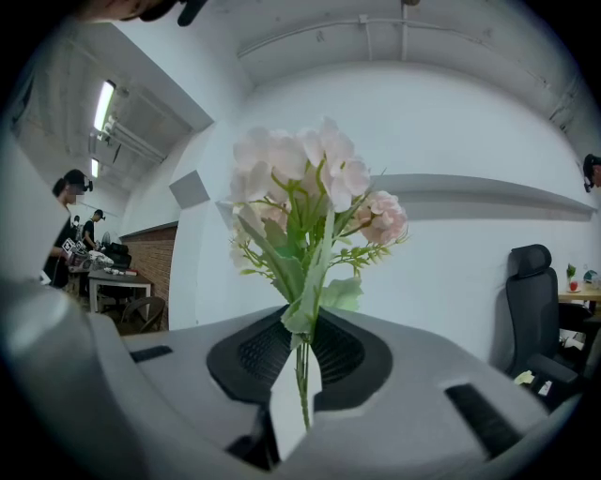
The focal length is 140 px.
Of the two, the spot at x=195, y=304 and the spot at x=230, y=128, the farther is the spot at x=230, y=128.
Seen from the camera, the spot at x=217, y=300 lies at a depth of 744 millimeters.
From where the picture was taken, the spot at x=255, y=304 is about 710 millimeters away.
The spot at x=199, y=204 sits 777 millimeters from the camera.
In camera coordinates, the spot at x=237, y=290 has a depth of 767 millimeters.
